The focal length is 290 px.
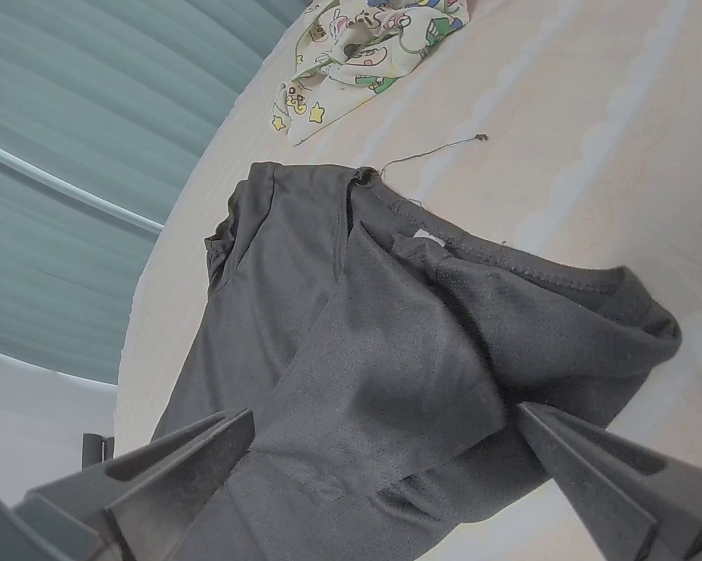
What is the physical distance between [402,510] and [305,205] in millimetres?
227

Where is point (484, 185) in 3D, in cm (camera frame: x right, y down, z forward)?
(6.9, -4.9, 13.6)

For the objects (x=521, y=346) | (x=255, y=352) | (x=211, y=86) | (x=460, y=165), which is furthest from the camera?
(x=211, y=86)

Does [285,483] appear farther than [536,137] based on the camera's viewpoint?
Yes

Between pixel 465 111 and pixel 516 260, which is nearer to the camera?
pixel 516 260

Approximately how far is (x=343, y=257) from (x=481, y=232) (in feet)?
0.295

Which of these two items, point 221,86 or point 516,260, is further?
point 221,86

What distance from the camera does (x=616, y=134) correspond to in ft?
0.295

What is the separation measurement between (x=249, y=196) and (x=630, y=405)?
1.123 feet

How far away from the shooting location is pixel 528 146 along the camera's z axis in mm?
123

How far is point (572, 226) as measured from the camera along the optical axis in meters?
0.099

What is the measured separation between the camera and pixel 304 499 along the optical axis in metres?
0.146

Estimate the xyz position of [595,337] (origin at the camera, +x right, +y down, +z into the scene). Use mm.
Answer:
(82, 20, 77)

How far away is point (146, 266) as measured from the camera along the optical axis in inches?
48.25

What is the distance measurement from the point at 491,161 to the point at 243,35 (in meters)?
1.581

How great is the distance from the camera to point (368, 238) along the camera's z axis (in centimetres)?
16.4

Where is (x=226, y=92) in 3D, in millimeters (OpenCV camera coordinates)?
(-640, -925, 1221)

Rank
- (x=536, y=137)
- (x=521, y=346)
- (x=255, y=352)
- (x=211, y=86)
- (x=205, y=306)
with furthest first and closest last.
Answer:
(x=211, y=86), (x=205, y=306), (x=255, y=352), (x=536, y=137), (x=521, y=346)

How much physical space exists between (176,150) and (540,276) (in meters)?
1.678

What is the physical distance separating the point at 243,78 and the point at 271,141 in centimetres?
120.6

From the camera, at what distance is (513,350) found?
96 mm

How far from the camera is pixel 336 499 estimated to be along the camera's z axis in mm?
131

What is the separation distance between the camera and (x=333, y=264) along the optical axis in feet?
0.631
